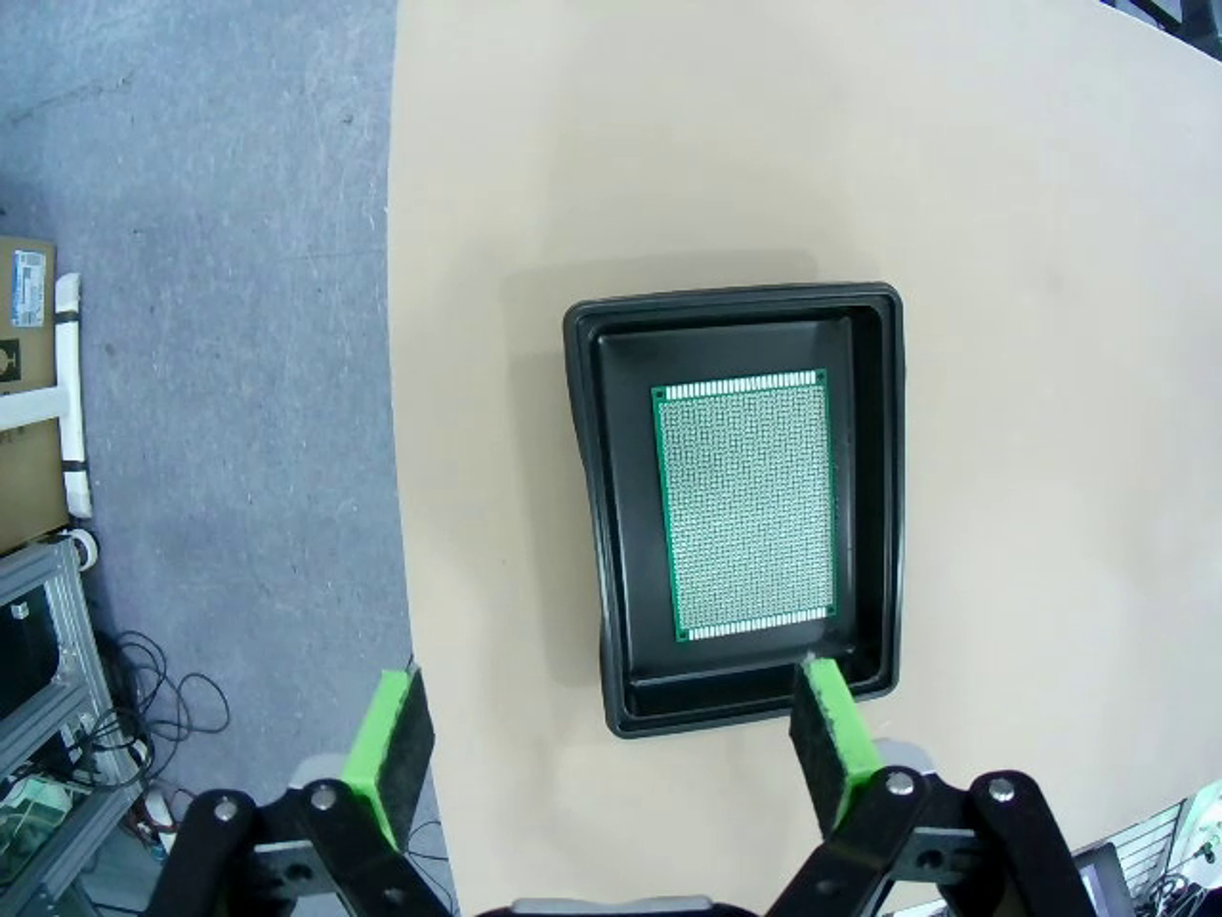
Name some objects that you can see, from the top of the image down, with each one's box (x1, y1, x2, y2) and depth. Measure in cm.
1. white tube: [55, 273, 92, 520], 100.0 cm
2. black plastic tray: [563, 283, 905, 737], 28.6 cm
3. green perforated circuit board: [651, 369, 836, 642], 30.1 cm
4. metal frame: [0, 539, 141, 915], 99.4 cm
5. black cable: [11, 630, 231, 791], 122.1 cm

